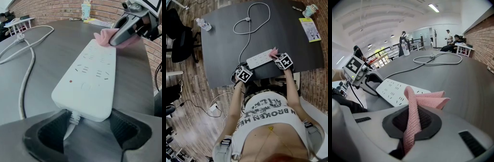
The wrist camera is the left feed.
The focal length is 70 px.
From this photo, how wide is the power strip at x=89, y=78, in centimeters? 8.3 centimeters
